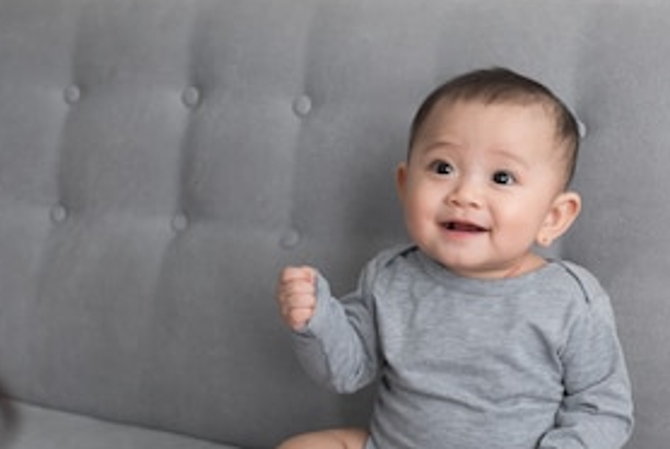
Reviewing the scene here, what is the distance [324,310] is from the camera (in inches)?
64.6

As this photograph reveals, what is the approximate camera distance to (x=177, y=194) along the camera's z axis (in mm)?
2007

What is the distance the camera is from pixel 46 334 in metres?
2.07

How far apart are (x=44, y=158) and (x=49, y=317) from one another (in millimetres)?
247

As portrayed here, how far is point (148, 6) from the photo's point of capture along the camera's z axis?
2.06m

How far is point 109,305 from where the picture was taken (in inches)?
79.5

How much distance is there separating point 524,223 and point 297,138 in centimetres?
41

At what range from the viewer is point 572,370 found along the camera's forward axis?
160 centimetres

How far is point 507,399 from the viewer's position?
1620 millimetres

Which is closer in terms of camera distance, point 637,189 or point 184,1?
point 637,189

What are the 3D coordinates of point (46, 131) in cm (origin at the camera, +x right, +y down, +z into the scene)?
(-44, -14, 214)

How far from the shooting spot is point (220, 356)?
1.91 m

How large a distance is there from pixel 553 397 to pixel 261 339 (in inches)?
17.4

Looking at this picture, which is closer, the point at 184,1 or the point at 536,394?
the point at 536,394

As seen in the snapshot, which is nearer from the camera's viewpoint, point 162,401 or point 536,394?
point 536,394

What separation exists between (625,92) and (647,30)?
8cm

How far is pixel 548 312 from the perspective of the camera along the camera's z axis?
1606mm

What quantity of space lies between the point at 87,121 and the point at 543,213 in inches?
31.0

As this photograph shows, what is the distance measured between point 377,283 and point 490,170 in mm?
217

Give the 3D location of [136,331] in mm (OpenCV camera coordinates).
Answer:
(-281, 152, 1989)

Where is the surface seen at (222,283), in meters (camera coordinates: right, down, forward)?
(-0.15, 0.08, 1.92)
